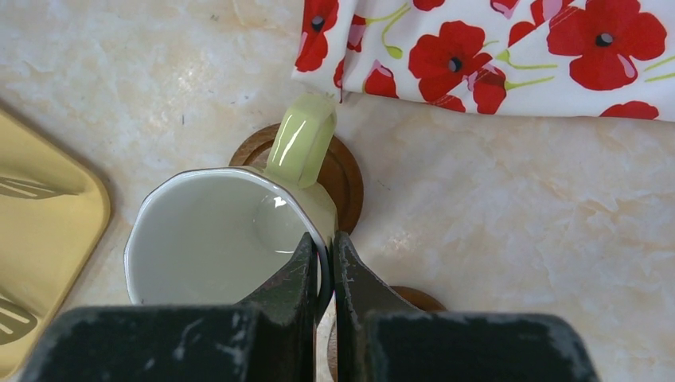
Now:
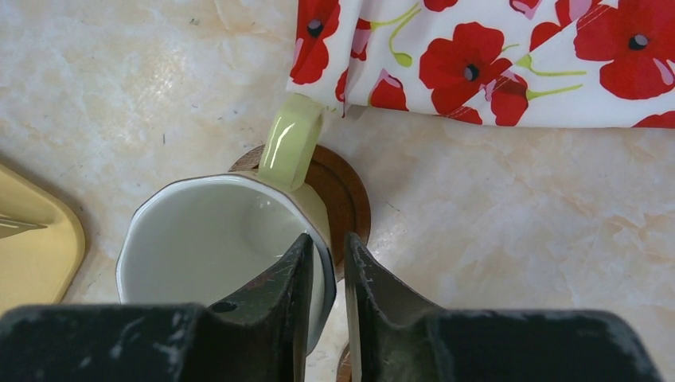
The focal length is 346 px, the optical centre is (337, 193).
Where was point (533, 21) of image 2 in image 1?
[511, 20]
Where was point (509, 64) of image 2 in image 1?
[490, 57]
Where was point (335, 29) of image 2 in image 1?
[334, 23]
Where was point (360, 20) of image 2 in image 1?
[356, 16]
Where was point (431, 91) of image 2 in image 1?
[418, 80]
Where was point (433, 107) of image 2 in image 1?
[420, 95]
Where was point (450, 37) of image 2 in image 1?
[436, 34]
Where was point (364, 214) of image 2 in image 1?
[357, 190]
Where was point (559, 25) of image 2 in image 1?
[534, 24]
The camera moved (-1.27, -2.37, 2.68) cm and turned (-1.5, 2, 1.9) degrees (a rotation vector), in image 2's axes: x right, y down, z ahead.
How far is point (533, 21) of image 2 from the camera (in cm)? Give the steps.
Match in image 1: (511, 20)
Lens distortion: small
Without the rotation = (511, 20) rotated by (1.5, -2, -1.9) degrees = (492, 6)
Parallax in x = 492 - 533 = -41 px
Pixels from centre = 492 - 337 = 155 px
Depth = (focal length × move right - pixels from centre × move ahead) / parallax = (346 × (-1.27) - 155 × 2.68) / (-41) = (-439.42 - 415.4) / (-41) = -854.82 / (-41) = 20.8 cm
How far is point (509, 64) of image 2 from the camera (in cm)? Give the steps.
Match in image 1: (490, 57)
Lens distortion: small
Without the rotation = (490, 57) rotated by (1.5, -2, -1.9) degrees = (473, 44)
Parallax in x = 473 - 509 = -36 px
Pixels from centre = 473 - 337 = 136 px
Depth = (focal length × move right - pixels from centre × move ahead) / parallax = (346 × (-1.27) - 136 × 2.68) / (-36) = (-439.42 - 364.48) / (-36) = -803.9 / (-36) = 22.3 cm
